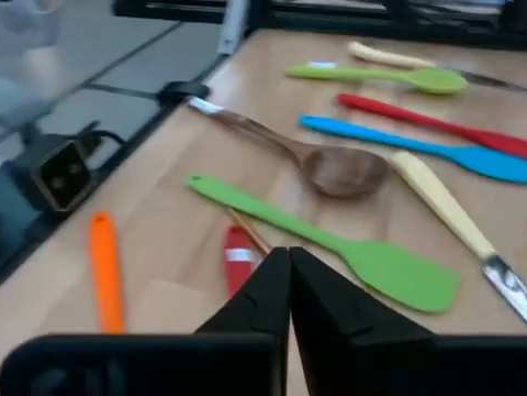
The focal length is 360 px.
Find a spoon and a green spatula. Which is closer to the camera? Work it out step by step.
Spoon: pixel (439, 81), depth ≈ 38.9 cm
Green spatula: pixel (405, 275), depth ≈ 22.7 cm
Compare the depths: 22.7 < 38.9
Closer to the camera: green spatula
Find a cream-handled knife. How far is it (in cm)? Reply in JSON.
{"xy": [415, 171], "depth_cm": 28.3}
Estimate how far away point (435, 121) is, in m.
0.341
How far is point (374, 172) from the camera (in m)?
0.283
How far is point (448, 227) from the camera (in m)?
0.255
